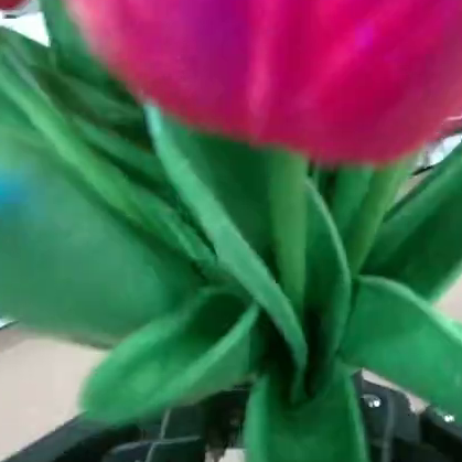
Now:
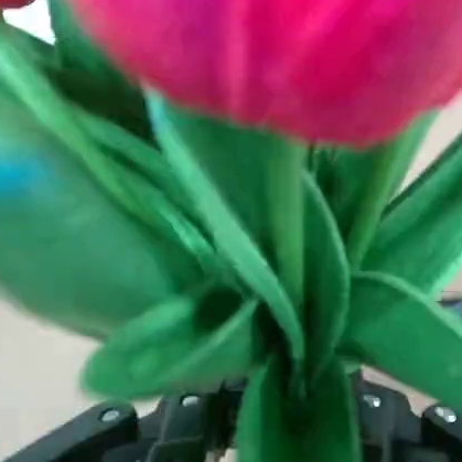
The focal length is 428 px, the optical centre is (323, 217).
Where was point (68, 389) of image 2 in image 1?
out of view
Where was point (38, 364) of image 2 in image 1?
out of view
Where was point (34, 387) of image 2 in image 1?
out of view
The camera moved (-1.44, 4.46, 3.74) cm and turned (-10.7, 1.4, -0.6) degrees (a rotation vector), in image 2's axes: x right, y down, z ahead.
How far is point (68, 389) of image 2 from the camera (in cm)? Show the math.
In image 1: out of view, so can't triangulate
Estimated depth ≈ 59.3 cm
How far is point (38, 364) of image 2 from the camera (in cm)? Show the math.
In image 1: out of view, so can't triangulate
Estimated depth ≈ 59.8 cm
